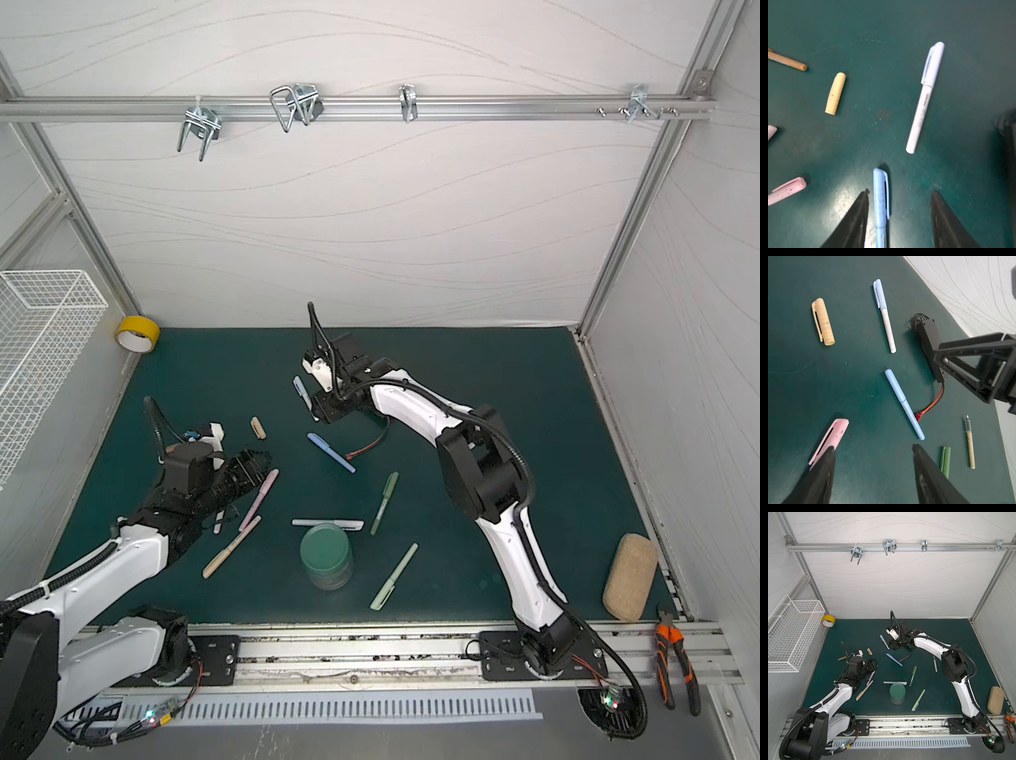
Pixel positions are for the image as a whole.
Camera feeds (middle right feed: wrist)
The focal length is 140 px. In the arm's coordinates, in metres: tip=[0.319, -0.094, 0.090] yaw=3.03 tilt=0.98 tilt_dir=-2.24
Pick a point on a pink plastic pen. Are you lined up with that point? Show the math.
Pink plastic pen: at (831, 438)
Going straight down, the gripper lands at: (829, 444)
Gap right in the picture: about 0.001 m
Gap up in the picture: about 0.005 m
Picture right, in the arm's axes = (cos(yaw), sin(yaw)) = (cos(3.03), sin(3.03)) = (-0.994, 0.111)
Picture up, in the arm's axes = (-sin(yaw), cos(yaw)) = (-0.111, -0.994)
Move = gap right * picture right + gap up * picture up = 0.001 * (-0.994, 0.111) + 0.005 * (-0.111, -0.994) = (-0.002, -0.005) m
Goal = tip + move = (0.319, -0.094) + (-0.002, -0.005) = (0.317, -0.099) m
Distance to move = sqrt((-0.002)^2 + (-0.005)^2) = 0.005 m
Lined up (within 0.02 m)? 0.005 < 0.02, so yes
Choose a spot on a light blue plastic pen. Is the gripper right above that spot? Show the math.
Light blue plastic pen: at (904, 404)
Going straight down, the gripper lands at: (829, 444)
Gap right in the picture: about 0.128 m
Gap up in the picture: about 0.049 m
Picture right, in the arm's axes = (cos(yaw), sin(yaw)) = (cos(3.03), sin(3.03)) = (-0.994, 0.111)
Picture up, in the arm's axes = (-sin(yaw), cos(yaw)) = (-0.111, -0.994)
Move = gap right * picture right + gap up * picture up = 0.128 * (-0.994, 0.111) + 0.049 * (-0.111, -0.994) = (-0.133, -0.034) m
Goal = tip + move = (0.319, -0.094) + (-0.133, -0.034) = (0.186, -0.128) m
Distance to move = sqrt((-0.133)^2 + (-0.034)^2) = 0.137 m
Lined up (within 0.02 m)? 0.137 >= 0.02, so no
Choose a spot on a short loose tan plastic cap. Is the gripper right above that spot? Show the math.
Short loose tan plastic cap: at (822, 321)
Going straight down, the gripper lands at: (829, 444)
Gap right in the picture: about -0.021 m
Gap up in the picture: about 0.135 m
Picture right, in the arm's axes = (cos(yaw), sin(yaw)) = (cos(3.03), sin(3.03)) = (-0.994, 0.111)
Picture up, in the arm's axes = (-sin(yaw), cos(yaw)) = (-0.111, -0.994)
Move = gap right * picture right + gap up * picture up = -0.021 * (-0.994, 0.111) + 0.135 * (-0.111, -0.994) = (0.006, -0.137) m
Goal = tip + move = (0.319, -0.094) + (0.006, -0.137) = (0.325, -0.231) m
Distance to move = sqrt(0.006^2 + (-0.137)^2) = 0.137 m
Lined up (within 0.02 m)? 0.137 >= 0.02, so no
